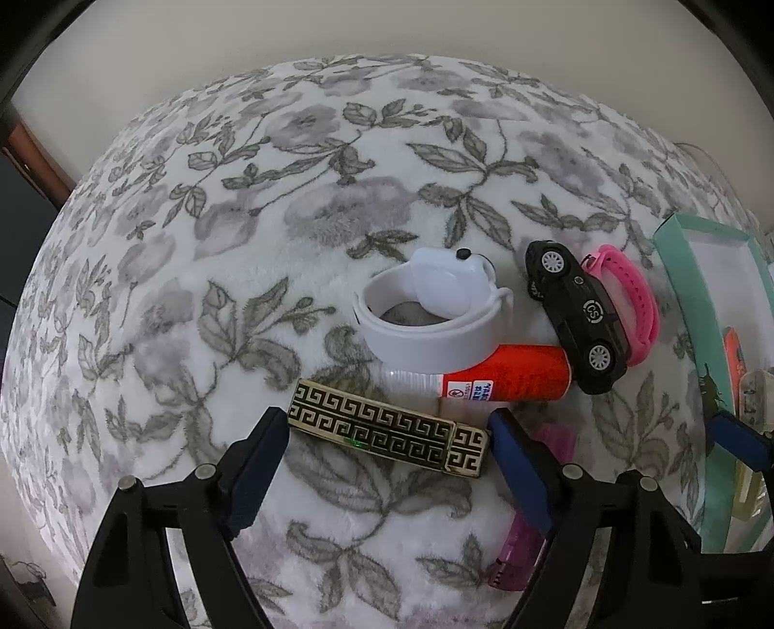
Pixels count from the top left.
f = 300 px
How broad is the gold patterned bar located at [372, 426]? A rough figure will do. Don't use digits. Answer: two centimetres
